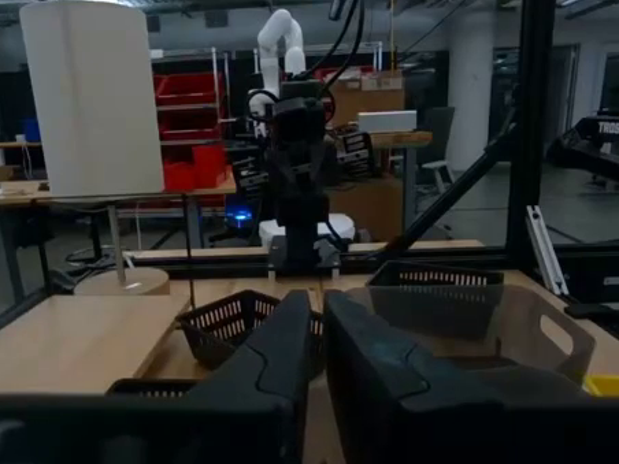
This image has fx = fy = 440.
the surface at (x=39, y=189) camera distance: 255.7cm
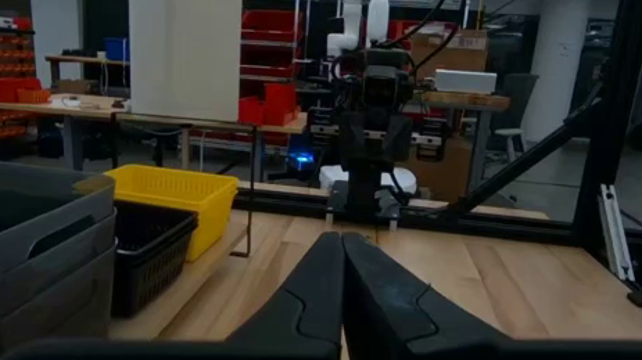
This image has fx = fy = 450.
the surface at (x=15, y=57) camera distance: 389.4cm
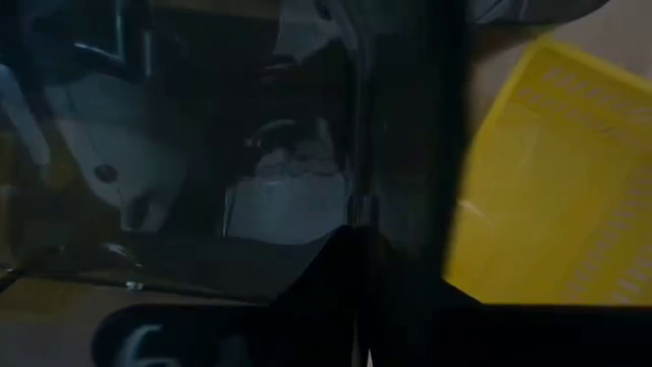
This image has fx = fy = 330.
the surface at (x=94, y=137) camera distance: 20.8cm
